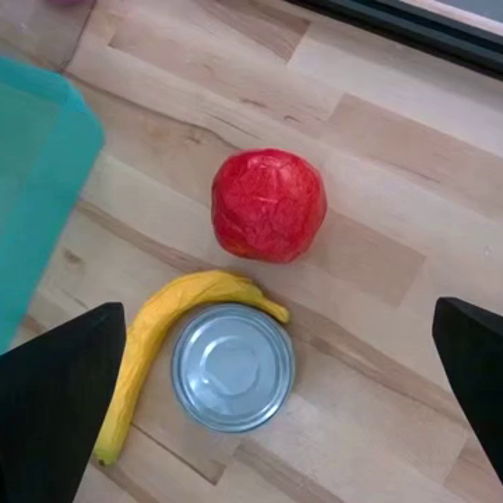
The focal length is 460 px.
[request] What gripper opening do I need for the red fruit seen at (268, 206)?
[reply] 7.4 cm.
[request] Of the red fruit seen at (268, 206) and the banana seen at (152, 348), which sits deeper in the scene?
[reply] The banana.
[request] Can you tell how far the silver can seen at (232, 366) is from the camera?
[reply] 31.1 cm.
